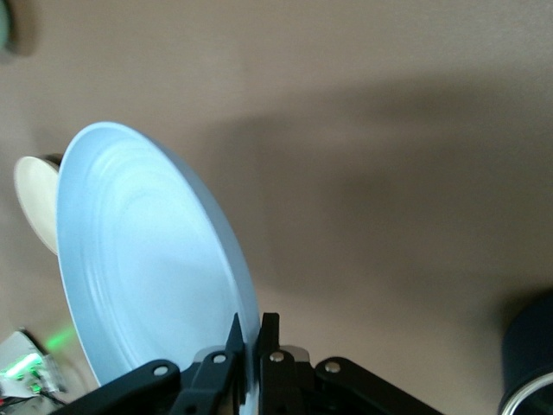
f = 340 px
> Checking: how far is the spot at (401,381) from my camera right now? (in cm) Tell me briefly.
Around 37.3 centimeters.
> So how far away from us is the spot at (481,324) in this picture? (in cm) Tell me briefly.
Somewhere near 30.3 centimeters.
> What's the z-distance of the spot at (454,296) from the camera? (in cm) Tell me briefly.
30.6 centimeters.
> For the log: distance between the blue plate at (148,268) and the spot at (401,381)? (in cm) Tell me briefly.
Roughly 31.3 centimeters in a straight line.
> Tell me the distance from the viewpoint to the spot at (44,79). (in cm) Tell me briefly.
Estimated at 49.4 centimeters.
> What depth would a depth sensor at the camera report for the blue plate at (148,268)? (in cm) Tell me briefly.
Roughly 21.8 centimeters from the viewpoint.
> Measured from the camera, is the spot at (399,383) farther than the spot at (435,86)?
Yes
